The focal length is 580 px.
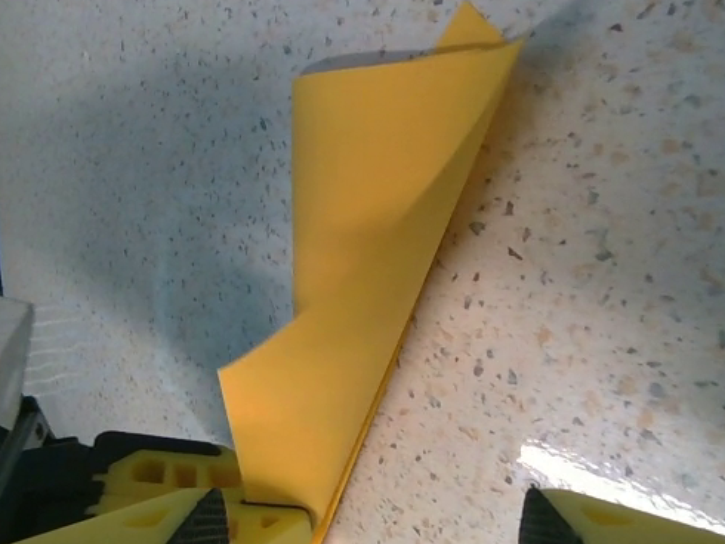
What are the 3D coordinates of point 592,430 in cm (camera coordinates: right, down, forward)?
(4.8, 3.4, 12.0)

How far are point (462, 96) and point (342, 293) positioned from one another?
0.196 feet

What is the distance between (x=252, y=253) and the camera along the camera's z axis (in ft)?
0.71

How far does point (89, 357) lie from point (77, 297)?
42mm

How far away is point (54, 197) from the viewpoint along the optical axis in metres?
0.42

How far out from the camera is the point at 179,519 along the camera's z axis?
0.08 m

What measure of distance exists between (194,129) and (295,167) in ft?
0.28

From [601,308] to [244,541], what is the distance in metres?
0.12

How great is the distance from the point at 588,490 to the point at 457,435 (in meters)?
0.04

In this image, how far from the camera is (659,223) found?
107 mm

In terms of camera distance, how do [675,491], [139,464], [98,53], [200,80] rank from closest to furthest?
1. [675,491]
2. [139,464]
3. [200,80]
4. [98,53]

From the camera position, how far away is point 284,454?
168 millimetres

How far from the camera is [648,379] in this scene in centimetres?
11.0

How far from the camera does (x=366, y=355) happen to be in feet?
0.52

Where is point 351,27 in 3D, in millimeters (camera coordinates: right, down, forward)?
(-3, -68, 164)

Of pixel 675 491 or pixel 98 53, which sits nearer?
pixel 675 491

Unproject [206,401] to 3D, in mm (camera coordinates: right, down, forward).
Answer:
(-71, 59, 261)

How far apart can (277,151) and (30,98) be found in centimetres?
34.0

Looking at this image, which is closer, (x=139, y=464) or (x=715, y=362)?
(x=715, y=362)

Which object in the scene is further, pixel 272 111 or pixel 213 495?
pixel 272 111

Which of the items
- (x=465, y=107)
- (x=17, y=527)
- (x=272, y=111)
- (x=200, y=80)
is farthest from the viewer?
(x=200, y=80)

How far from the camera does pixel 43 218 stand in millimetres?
449

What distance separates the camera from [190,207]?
25.2 centimetres
